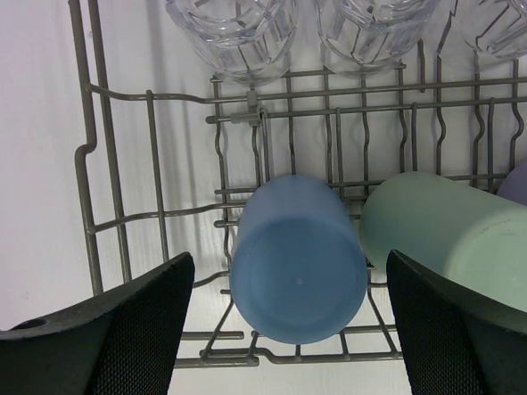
Input: Two claims: the green cup at (498, 247) is to the left of the blue cup at (298, 274), or the green cup at (498, 247) is to the right of the blue cup at (298, 274), from the camera's view. Which direction appears in the false claim: left or right?
a: left
b: right
Output: a
Input: If the arm must approach the green cup at (498, 247) from the side without crossing over the blue cup at (298, 274) in the image, should it come from the right or left?
a: right
b: left
Output: a
